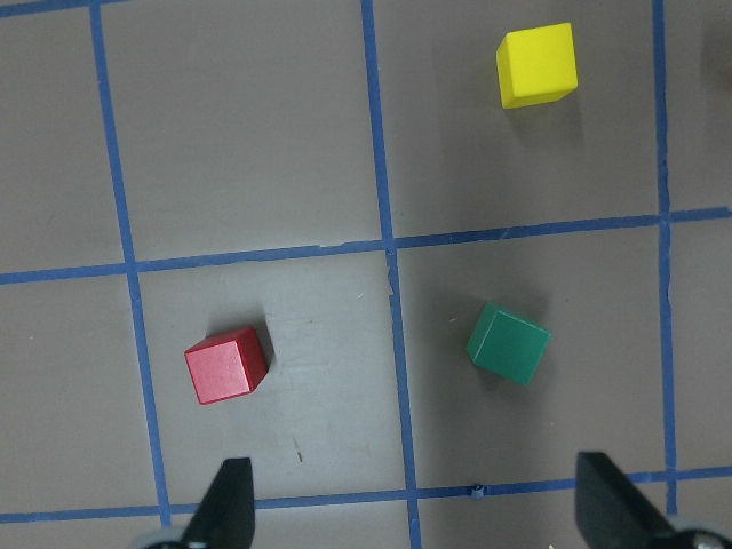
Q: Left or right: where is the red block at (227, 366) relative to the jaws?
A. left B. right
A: A
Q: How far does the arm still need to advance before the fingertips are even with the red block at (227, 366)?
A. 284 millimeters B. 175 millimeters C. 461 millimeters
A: A
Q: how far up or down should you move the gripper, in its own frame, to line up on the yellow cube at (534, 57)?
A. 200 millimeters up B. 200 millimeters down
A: A
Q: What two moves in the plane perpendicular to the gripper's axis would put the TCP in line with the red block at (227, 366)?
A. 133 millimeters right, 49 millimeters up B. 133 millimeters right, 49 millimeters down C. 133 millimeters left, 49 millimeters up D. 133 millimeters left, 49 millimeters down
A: D
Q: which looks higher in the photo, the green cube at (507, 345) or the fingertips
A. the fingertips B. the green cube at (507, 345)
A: B
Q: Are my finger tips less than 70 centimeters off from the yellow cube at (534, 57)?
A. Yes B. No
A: A
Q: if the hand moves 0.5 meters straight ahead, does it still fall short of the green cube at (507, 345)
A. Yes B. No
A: B
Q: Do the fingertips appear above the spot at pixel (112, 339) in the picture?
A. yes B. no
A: B
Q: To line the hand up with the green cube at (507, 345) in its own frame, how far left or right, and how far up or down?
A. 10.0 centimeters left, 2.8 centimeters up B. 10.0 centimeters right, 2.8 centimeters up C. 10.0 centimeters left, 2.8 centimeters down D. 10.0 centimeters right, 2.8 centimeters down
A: D
